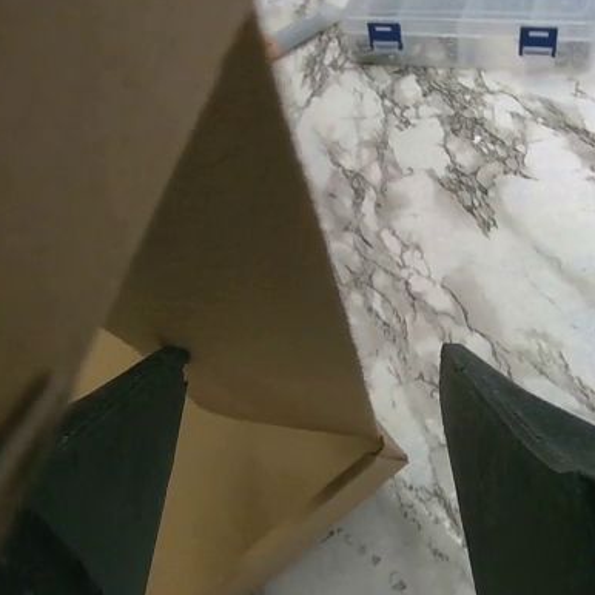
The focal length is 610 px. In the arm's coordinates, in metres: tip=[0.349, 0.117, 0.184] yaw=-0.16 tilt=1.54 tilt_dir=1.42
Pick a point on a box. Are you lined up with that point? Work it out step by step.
Box: at (517, 3)
Where the gripper would land if it went straight down: (386, 548)
Gap right in the picture ≈ 0.127 m
Gap up in the picture ≈ 0.368 m
Picture right, in the arm's axes = (cos(yaw), sin(yaw)) = (cos(-0.16), sin(-0.16)) = (0.987, -0.159)
Picture up, in the arm's axes = (-sin(yaw), cos(yaw)) = (0.159, 0.987)
Move = gap right · picture right + gap up · picture up = 0.127 · (0.987, -0.159) + 0.368 · (0.159, 0.987) = (0.184, 0.343) m
Target = tip + move = (0.349, 0.117) + (0.184, 0.343) = (0.533, 0.460) m
Length of the move = √(0.184² + 0.343²) = 0.389 m
Lined up (within 0.02 m)? 0.389 ≥ 0.02, so no
